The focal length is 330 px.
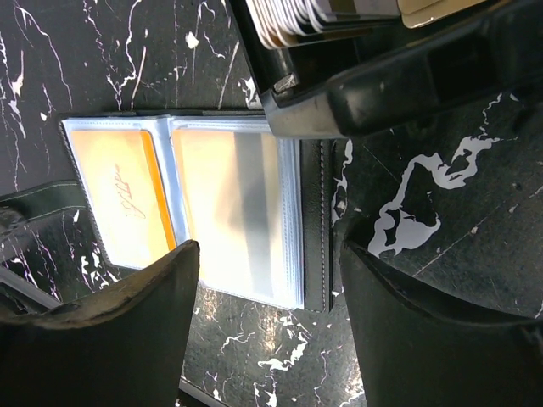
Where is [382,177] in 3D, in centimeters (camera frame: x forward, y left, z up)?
(13.1, -4.2, 1.2)

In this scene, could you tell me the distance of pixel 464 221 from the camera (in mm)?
124

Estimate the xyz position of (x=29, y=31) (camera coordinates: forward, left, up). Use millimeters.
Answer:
(189, 141, 101)

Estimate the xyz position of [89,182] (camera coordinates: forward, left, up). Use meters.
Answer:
(0.197, 0.111, 0.015)

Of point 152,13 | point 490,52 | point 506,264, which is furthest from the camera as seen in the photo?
point 152,13

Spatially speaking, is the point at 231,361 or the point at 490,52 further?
the point at 231,361

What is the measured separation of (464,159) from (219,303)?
161mm

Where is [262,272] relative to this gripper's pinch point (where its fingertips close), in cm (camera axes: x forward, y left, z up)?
(1.7, 0.4, -1.3)

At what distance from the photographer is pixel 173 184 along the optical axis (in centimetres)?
17.1

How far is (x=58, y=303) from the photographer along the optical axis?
333 mm

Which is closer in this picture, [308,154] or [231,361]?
[308,154]

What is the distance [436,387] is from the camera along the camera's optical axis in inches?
2.62

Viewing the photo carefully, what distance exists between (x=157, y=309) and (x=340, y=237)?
8.6 cm

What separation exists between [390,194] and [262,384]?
168mm

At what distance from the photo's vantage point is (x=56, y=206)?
22.0cm

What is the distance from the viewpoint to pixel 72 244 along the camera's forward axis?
0.27 metres

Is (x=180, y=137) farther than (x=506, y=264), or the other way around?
(x=180, y=137)

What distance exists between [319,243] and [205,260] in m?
0.07

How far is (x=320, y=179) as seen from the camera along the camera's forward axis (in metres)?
0.14

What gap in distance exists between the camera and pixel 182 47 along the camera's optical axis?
0.15 metres

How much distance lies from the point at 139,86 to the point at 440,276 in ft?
0.55

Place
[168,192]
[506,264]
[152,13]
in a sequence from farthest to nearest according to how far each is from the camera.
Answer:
[168,192] → [152,13] → [506,264]

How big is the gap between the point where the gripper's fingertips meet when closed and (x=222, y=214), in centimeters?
3.2

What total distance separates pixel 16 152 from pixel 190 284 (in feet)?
0.70

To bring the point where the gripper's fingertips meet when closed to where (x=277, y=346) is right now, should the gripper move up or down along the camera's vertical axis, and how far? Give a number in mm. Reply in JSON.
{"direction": "down", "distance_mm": 66}

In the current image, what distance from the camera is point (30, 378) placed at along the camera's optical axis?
1.98 inches

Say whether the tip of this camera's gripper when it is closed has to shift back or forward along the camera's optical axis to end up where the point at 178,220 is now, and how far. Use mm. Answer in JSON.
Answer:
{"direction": "forward", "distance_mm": 31}
